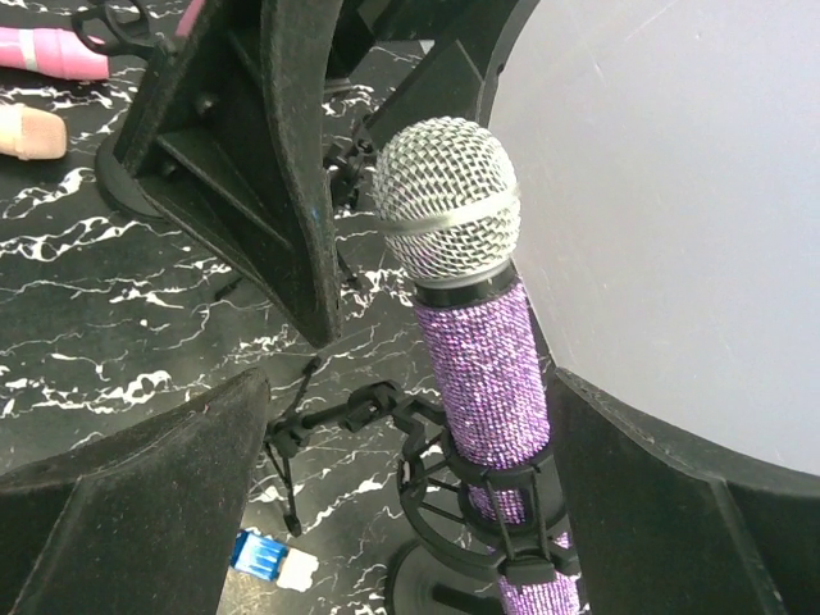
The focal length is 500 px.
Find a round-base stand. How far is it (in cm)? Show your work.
Pixel: (121, 192)
Edge pixels: (100, 146), (140, 219)
Size in the image = √((140 - 100)² + (219 - 146)²) = 83 px
True size ≈ 8.3 cm
Distance from the camera = focal length × true size / size in the image = 500 × 8.3 / 83 = 50.0 cm
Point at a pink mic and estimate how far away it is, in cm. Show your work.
Pixel: (53, 51)
Edge pixels: (50, 76), (58, 29)
Size in the image = √((58 - 50)² + (76 - 29)²) = 48 px
True size ≈ 4.5 cm
Distance from the camera = focal length × true size / size in the image = 500 × 4.5 / 48 = 46.9 cm
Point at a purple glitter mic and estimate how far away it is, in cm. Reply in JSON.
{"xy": [445, 186], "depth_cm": 15.8}
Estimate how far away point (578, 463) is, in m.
0.118
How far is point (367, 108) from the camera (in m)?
0.708
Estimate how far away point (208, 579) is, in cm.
10.5
